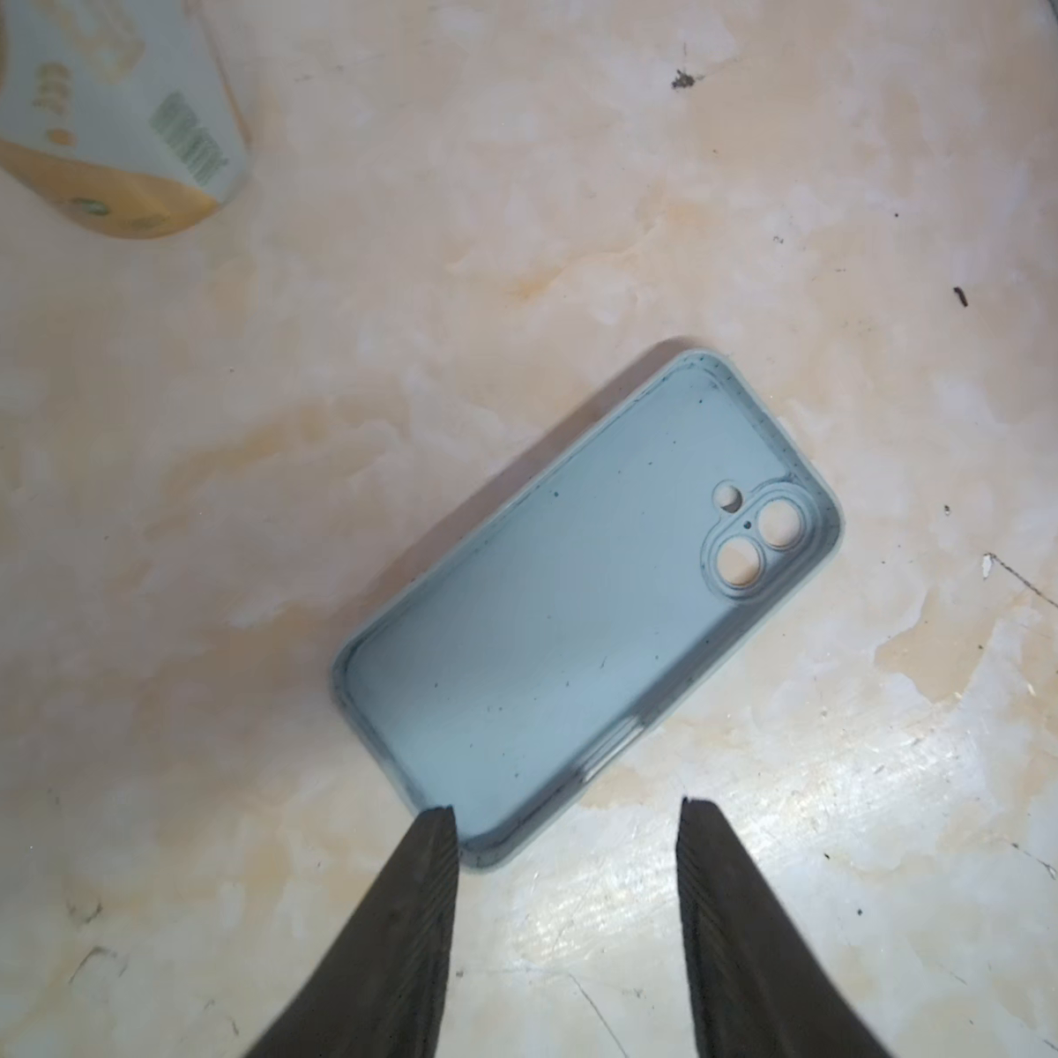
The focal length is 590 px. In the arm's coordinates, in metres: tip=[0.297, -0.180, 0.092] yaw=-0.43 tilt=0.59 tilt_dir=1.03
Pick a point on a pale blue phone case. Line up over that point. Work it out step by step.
Pale blue phone case: pixel (579, 631)
Spot straight below the gripper: (542, 721)
Error right in the picture ≈ 0.011 m
Error up in the picture ≈ 0.025 m
Picture right, in the arm's axes = (cos(yaw), sin(yaw)) = (cos(-0.43), sin(-0.43)) = (0.909, -0.417)
Picture up, in the arm's axes = (-sin(yaw), cos(yaw)) = (0.417, 0.909)
Move = error right × picture right + error up × picture up = 0.011 × (0.909, -0.417) + 0.025 × (0.417, 0.909) = (0.020, 0.018) m
Goal = tip + move = (0.297, -0.180) + (0.020, 0.018) = (0.317, -0.162) m
Distance to move = √(0.020² + 0.018²) = 0.027 m
Lined up before the move (within 0.02 m)? 0.027 ≥ 0.02, so no
